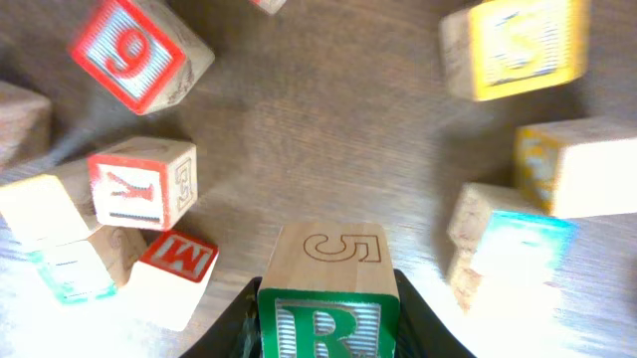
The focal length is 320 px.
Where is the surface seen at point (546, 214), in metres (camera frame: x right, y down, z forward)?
(0.090, 0.014, 0.127)

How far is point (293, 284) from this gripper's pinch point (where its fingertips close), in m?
0.027

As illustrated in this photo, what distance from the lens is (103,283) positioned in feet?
0.481

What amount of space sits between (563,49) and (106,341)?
27.6 centimetres

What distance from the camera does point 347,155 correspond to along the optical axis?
0.495 feet

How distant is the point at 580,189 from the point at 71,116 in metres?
0.218

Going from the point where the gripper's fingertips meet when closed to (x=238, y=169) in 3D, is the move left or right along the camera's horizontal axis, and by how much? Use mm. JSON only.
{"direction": "left", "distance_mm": 38}

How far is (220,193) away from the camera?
0.161 meters

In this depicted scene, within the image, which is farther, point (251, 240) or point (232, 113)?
point (251, 240)

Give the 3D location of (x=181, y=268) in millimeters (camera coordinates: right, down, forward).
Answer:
(-63, 41, 148)

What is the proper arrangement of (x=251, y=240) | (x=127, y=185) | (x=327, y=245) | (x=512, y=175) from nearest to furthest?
(x=327, y=245) → (x=127, y=185) → (x=512, y=175) → (x=251, y=240)

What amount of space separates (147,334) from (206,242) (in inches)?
3.27

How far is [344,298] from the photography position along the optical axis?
6.9 centimetres

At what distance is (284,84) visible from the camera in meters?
0.140

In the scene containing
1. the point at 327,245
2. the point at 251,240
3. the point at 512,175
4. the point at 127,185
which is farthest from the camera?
the point at 251,240

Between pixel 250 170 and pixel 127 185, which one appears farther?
pixel 250 170

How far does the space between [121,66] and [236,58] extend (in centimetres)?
4.4

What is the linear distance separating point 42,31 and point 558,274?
27.2cm

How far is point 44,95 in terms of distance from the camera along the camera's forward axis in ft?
0.481

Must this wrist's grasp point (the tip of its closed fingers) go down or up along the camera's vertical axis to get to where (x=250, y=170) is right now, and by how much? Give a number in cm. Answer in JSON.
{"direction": "up", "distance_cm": 3.8}

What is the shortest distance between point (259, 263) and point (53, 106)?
0.123m

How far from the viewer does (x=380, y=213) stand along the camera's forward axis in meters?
0.161

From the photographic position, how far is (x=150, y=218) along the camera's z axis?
0.133m

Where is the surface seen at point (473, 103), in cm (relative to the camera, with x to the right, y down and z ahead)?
(6.7, -3.3, 13.9)

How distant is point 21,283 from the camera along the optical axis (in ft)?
0.617

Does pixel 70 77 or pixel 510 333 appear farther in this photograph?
pixel 510 333

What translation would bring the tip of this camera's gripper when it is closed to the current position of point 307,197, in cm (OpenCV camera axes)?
(-0.5, -2.5, 6.4)
